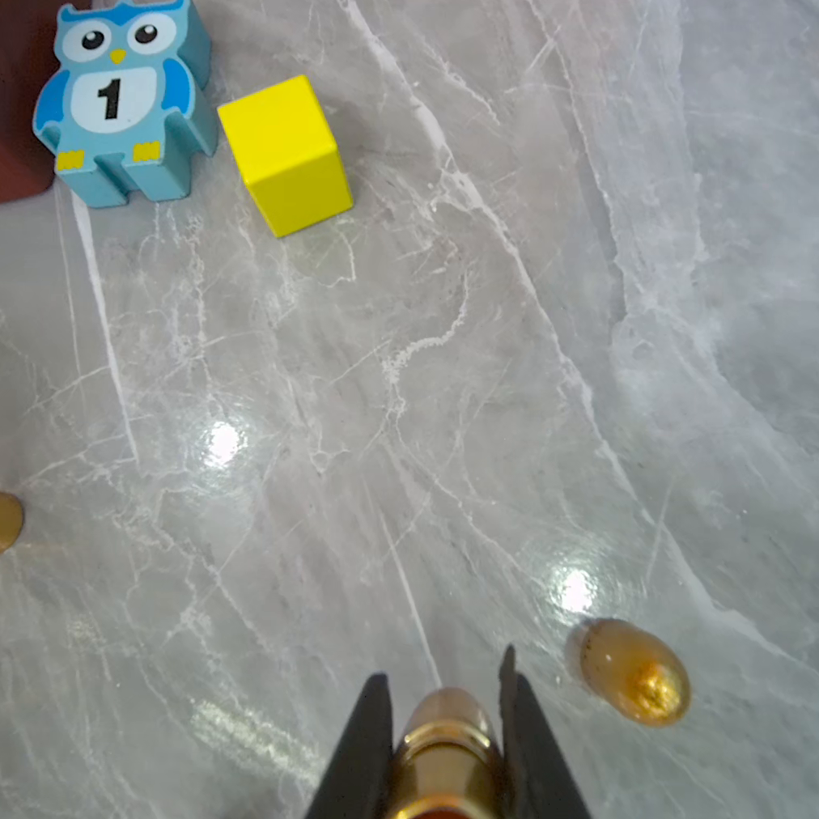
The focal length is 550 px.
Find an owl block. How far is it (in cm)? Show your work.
Position in the image: (121, 122)
Endpoints: (36, 110), (202, 94)
Apparent size = √((202 - 36)² + (110 - 94)²) = 167 px
Physical size ≈ 5.7 cm
Distance from the camera = focal length × physical size / apparent size = 550 × 5.7 / 167 = 18.8 cm
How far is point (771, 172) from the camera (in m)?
0.19
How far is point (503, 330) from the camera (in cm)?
17.9
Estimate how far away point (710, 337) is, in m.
0.18
